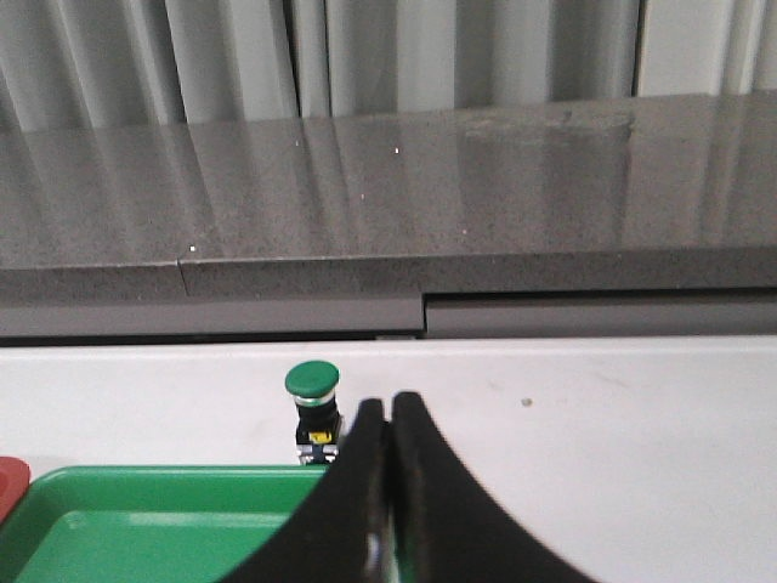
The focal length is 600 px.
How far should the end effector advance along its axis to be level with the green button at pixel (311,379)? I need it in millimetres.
264

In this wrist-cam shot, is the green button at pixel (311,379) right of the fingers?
no

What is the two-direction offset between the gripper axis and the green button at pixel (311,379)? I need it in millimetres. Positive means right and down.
[-56, 140]

